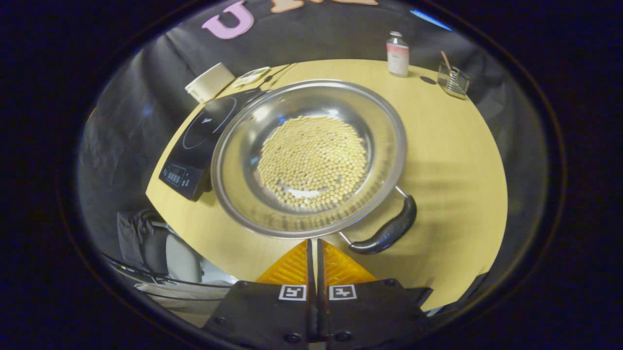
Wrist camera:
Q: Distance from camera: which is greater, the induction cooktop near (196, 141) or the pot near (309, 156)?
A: the induction cooktop
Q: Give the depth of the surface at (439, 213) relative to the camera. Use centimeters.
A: 16.9cm
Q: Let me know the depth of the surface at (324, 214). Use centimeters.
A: 19.2cm
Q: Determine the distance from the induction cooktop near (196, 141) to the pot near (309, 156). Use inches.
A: 10.7in
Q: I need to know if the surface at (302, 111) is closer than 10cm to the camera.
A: no
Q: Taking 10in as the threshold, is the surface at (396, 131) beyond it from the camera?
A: no
